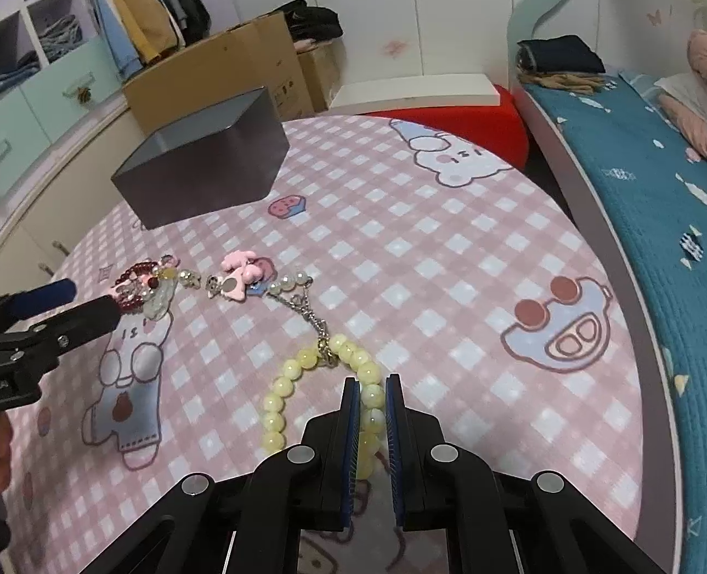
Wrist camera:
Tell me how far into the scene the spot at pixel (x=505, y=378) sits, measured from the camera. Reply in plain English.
It's about 133 mm away.

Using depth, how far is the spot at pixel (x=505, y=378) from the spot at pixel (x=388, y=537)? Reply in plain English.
About 83 mm, straight-line.

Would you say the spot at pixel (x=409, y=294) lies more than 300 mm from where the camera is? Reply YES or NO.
NO

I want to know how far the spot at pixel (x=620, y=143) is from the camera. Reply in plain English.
The camera is 677 mm from the spot at pixel (x=620, y=143).

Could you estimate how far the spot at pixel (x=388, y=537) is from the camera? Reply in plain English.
103 mm, roughly.

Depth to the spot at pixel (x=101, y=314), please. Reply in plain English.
134 mm, roughly.

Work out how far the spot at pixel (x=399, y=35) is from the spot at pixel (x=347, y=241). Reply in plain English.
Just about 1409 mm.

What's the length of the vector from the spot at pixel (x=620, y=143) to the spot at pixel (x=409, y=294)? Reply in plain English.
~976 mm

